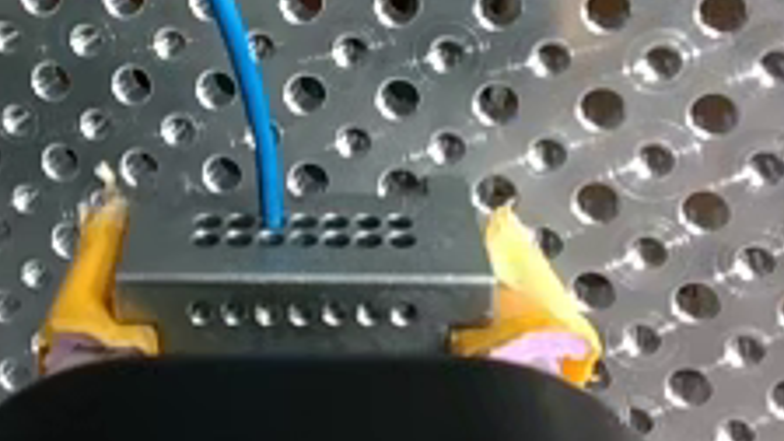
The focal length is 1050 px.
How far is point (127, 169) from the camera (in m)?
0.24
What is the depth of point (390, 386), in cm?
8.8
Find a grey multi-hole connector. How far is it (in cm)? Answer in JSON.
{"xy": [358, 281], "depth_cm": 12.0}
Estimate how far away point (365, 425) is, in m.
0.09
